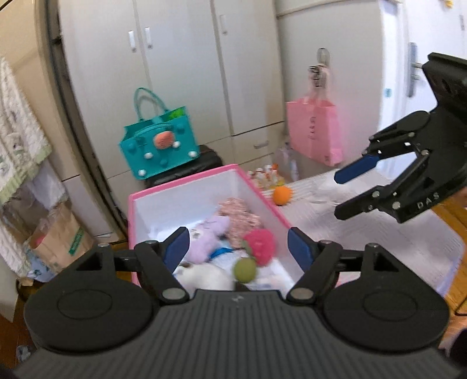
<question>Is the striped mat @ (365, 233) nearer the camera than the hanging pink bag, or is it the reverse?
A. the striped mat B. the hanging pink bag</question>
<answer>A</answer>
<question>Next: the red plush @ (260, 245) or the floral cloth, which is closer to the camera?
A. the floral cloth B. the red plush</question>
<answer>B</answer>
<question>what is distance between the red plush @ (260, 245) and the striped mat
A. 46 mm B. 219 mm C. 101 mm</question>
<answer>B</answer>
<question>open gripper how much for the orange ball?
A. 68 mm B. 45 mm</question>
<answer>B</answer>
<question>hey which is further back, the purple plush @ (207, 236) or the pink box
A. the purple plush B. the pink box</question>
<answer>B</answer>
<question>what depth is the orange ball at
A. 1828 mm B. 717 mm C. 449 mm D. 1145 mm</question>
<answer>C</answer>
